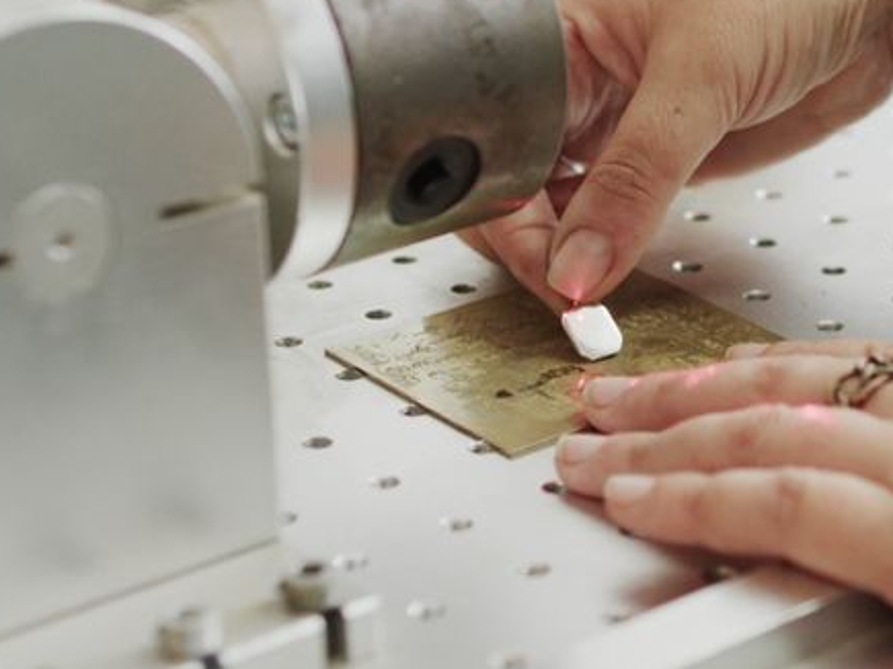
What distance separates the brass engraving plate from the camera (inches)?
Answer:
25.5
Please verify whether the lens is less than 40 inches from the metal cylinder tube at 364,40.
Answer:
yep
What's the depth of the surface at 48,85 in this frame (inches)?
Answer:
19.1
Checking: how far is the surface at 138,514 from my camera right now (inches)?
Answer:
20.6
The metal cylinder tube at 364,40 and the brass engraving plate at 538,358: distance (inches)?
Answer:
5.0
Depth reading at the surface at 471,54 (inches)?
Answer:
21.8
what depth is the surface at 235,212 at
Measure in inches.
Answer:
20.2
